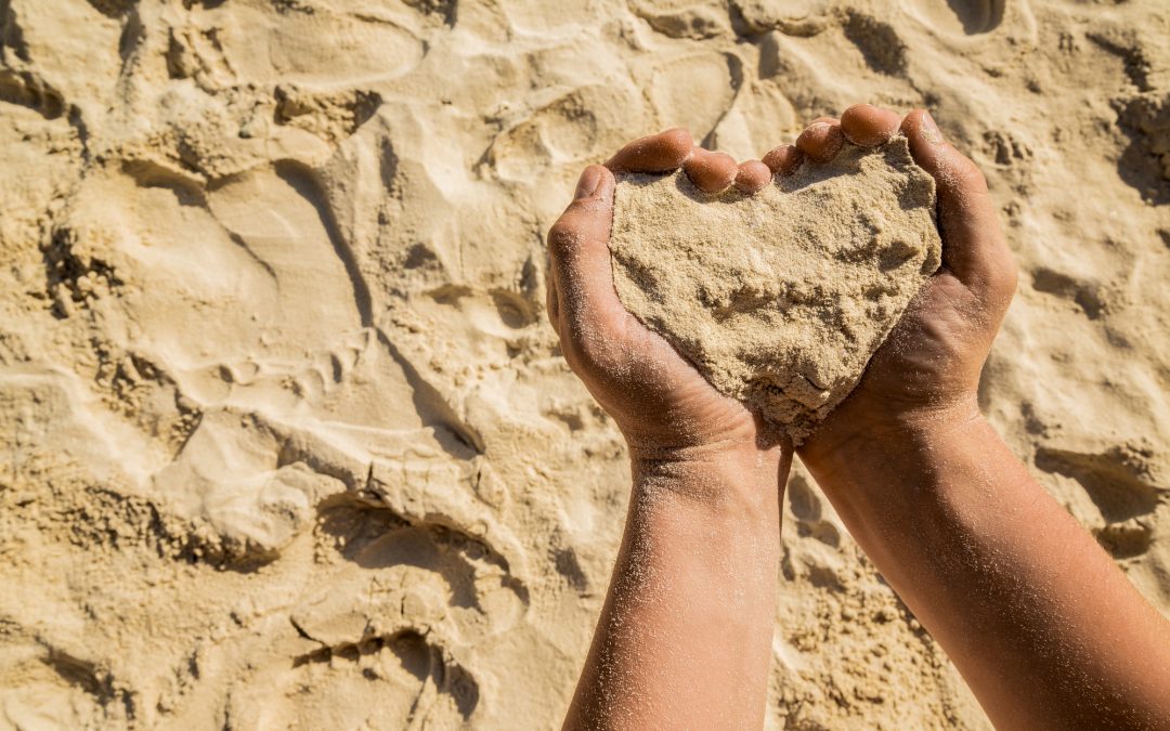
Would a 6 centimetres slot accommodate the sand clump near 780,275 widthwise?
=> no
